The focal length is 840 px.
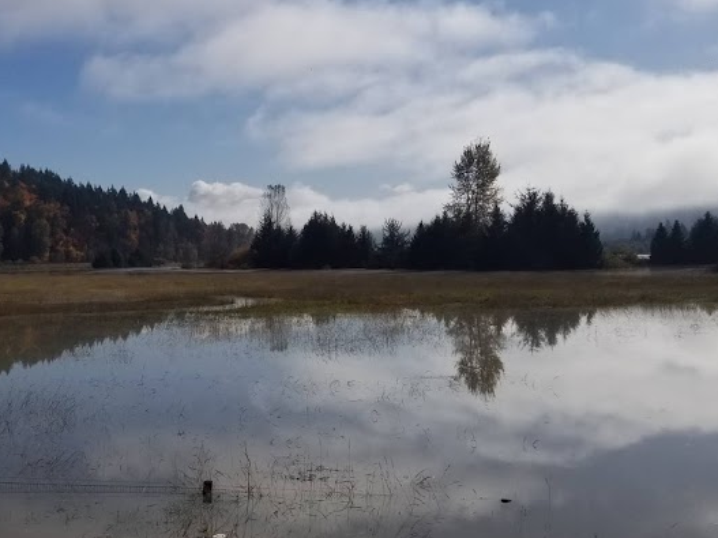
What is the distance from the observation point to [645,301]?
170 feet

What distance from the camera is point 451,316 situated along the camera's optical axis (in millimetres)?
42477

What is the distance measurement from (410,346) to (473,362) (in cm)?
454

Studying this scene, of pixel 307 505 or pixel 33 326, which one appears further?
pixel 33 326

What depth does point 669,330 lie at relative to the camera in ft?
121

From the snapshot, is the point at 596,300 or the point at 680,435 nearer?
the point at 680,435

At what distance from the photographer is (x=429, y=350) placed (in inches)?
1168

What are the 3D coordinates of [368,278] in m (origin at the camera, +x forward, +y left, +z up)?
(78.31, -0.64, -0.90)

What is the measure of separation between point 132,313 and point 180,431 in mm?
29509

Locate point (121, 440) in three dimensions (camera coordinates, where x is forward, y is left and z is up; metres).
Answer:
(15.88, 4.61, -3.36)

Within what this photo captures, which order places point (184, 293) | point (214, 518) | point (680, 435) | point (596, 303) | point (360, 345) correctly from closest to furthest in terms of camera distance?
point (214, 518), point (680, 435), point (360, 345), point (596, 303), point (184, 293)

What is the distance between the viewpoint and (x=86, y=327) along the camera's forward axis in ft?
123

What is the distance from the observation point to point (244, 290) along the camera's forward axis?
214 feet

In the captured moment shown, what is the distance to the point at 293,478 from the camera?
13410 millimetres

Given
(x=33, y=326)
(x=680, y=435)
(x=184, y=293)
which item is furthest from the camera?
(x=184, y=293)

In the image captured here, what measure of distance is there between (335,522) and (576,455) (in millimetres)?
5777

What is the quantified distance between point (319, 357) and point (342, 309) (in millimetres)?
18674

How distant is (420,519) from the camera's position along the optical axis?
11.6 metres

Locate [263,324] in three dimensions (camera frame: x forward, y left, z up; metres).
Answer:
(39.37, 4.56, -2.66)

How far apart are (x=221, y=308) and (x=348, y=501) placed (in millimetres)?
38025

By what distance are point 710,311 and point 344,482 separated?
36729mm

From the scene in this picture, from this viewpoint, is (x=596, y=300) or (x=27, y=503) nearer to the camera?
(x=27, y=503)

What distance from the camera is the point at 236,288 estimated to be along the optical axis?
68.4m
